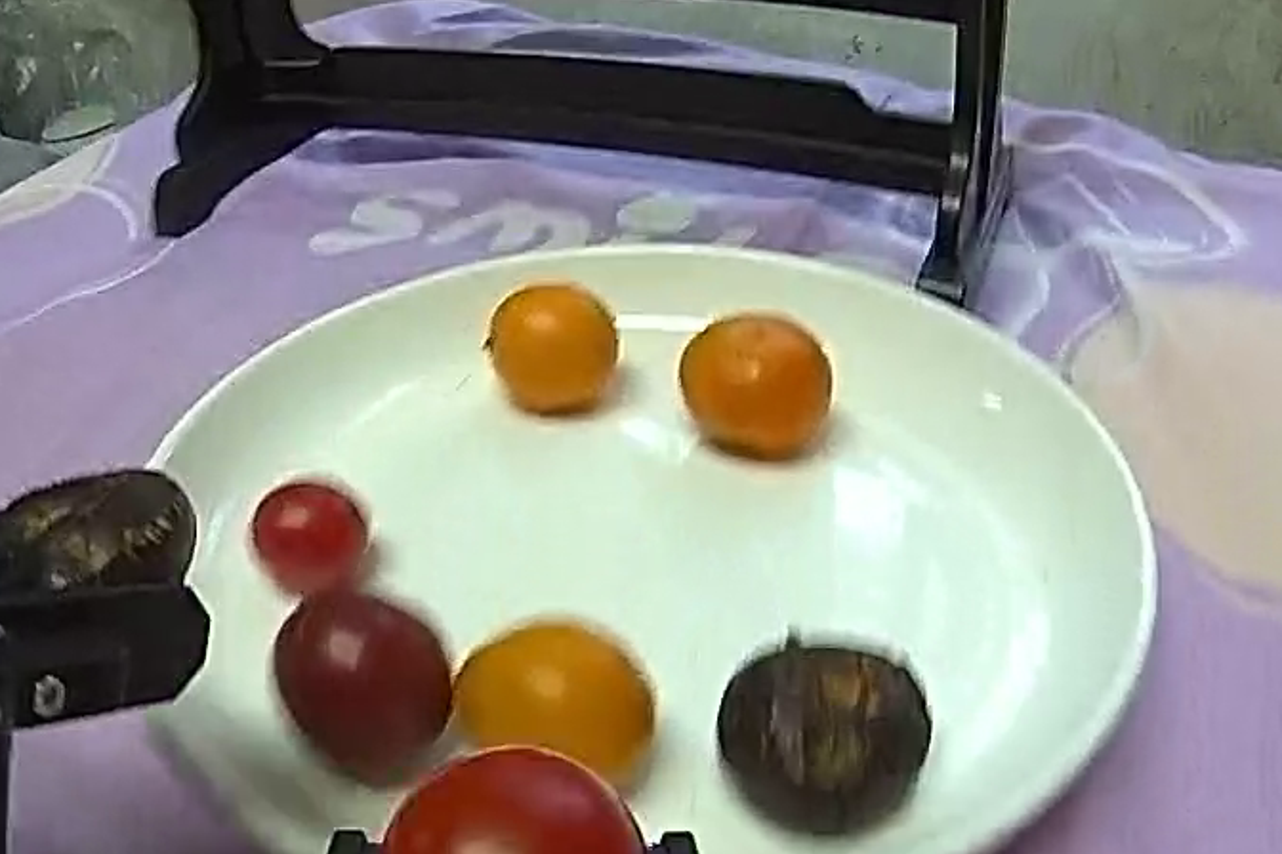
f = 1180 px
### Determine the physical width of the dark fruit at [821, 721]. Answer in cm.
4.2 cm

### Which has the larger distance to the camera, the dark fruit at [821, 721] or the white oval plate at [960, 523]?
the white oval plate

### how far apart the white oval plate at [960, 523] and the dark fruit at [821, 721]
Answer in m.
0.105 m

